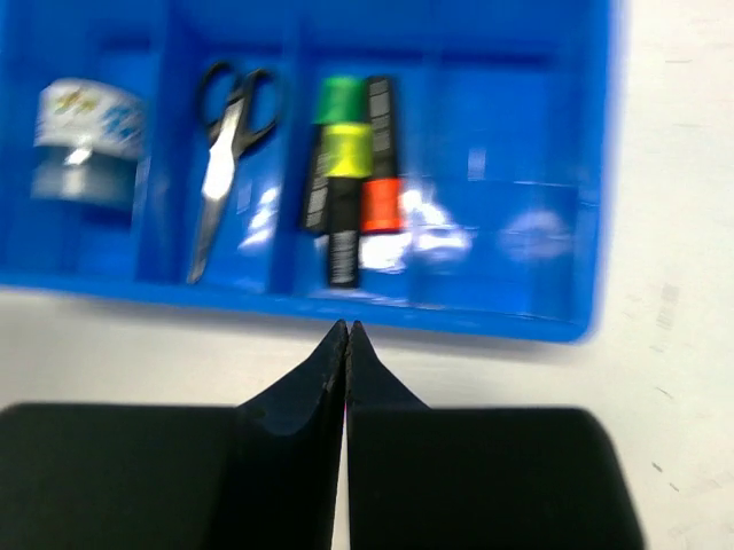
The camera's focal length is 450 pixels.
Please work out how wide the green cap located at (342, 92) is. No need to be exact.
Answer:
roughly 0.03 m
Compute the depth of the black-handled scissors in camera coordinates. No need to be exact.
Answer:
roughly 0.31 m
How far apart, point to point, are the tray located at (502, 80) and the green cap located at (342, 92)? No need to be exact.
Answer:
roughly 0.11 m
